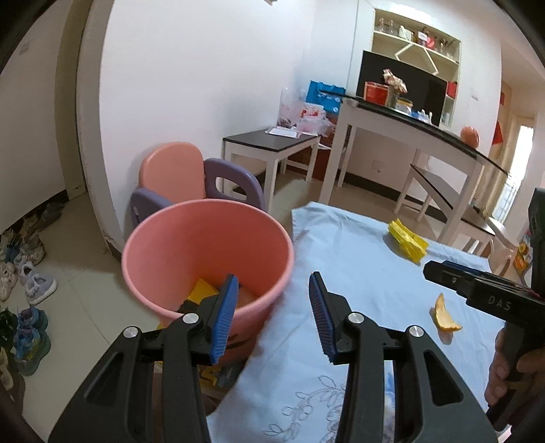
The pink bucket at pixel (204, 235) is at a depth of 36 cm.
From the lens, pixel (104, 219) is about 67 cm away.
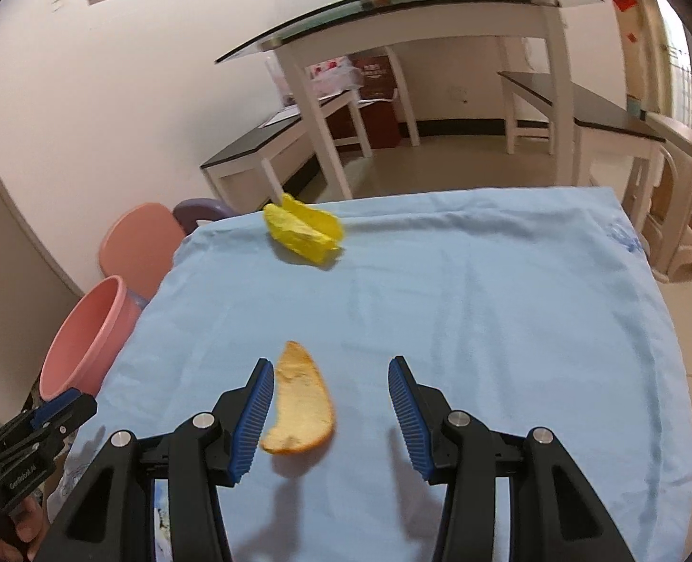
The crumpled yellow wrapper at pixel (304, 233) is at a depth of 26 cm.
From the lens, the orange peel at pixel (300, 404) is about 16 cm away.
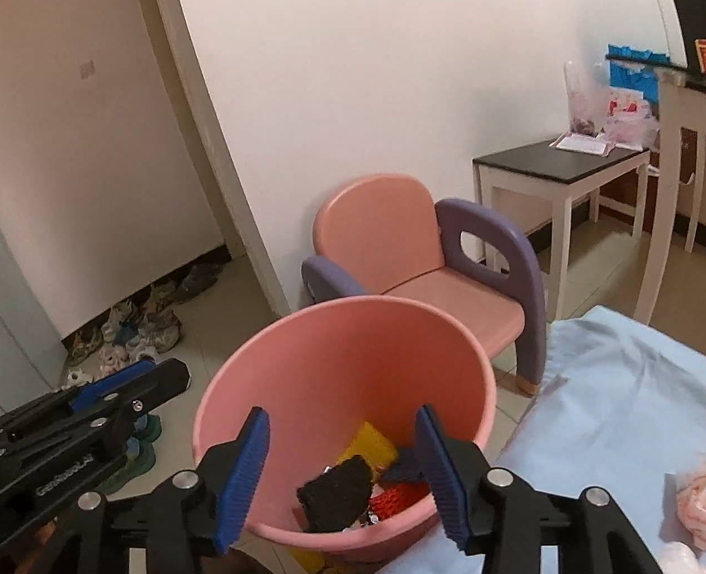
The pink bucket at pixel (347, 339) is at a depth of 33 cm.
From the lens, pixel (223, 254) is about 188 cm away.
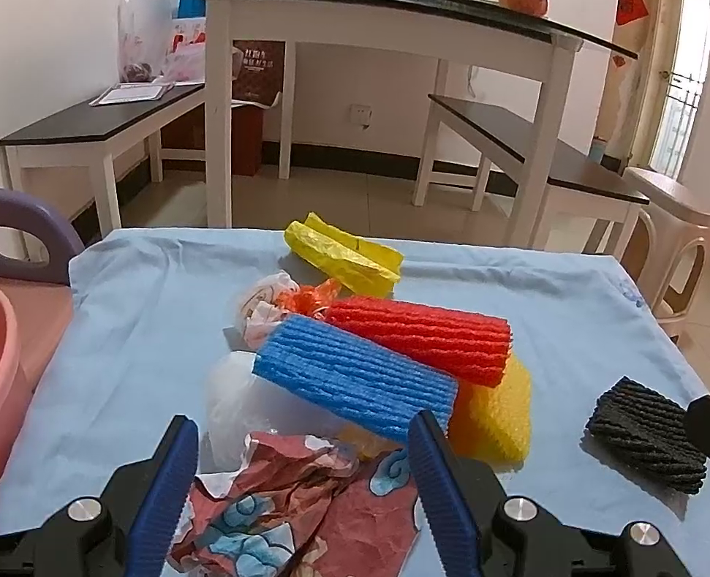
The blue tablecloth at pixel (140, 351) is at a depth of 27 cm.
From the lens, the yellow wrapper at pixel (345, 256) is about 35 cm away.
